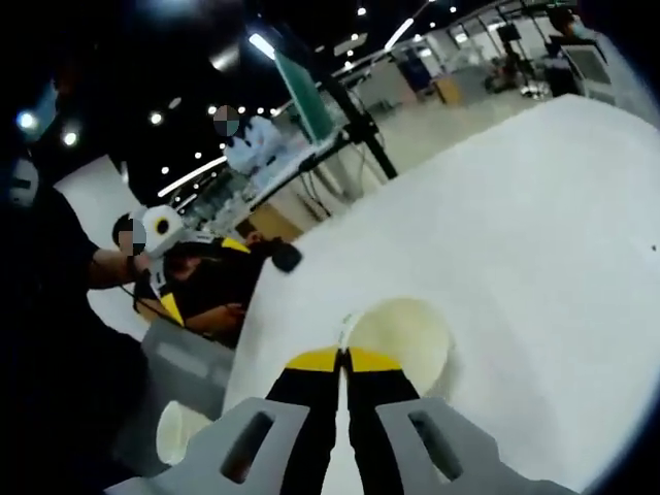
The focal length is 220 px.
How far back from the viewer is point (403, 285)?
0.811 feet

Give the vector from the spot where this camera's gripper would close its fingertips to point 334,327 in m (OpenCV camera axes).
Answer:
(-0.019, 0.040, 0.132)

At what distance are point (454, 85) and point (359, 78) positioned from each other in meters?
2.423

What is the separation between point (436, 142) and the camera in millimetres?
2676

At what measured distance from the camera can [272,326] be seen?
0.335 meters

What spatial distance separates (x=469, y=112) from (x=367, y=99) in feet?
9.132

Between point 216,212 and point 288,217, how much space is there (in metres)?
5.311

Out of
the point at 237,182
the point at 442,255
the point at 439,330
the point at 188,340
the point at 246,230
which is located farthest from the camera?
the point at 237,182

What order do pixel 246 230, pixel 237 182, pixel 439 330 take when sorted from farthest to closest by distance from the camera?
pixel 237 182 > pixel 246 230 > pixel 439 330

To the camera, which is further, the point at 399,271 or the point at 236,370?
the point at 236,370

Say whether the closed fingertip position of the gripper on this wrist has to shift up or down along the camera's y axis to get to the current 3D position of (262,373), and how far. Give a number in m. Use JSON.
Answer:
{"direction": "down", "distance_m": 0.121}

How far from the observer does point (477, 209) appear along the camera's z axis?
0.255 metres

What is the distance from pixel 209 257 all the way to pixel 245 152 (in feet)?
4.353

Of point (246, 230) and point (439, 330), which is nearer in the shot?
point (439, 330)

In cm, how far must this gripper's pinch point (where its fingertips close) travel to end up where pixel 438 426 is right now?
8.6

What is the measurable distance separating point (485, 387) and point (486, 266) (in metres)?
0.124

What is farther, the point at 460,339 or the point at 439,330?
the point at 460,339

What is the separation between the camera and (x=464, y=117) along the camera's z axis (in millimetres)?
2850

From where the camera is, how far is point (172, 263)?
0.888 feet

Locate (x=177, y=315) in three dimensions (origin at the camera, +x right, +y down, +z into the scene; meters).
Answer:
(-0.195, 0.077, 0.199)

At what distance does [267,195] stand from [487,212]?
45.2cm

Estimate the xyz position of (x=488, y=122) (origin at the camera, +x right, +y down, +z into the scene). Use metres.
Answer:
(2.173, -1.898, 2.268)

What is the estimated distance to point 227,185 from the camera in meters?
5.681

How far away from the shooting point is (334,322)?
26.6 centimetres

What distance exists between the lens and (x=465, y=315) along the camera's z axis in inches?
6.80

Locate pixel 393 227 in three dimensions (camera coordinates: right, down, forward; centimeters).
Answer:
(8.4, -3.7, 34.5)

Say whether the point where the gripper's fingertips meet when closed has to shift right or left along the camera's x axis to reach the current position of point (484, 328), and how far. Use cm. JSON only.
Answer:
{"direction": "right", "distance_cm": 11.3}
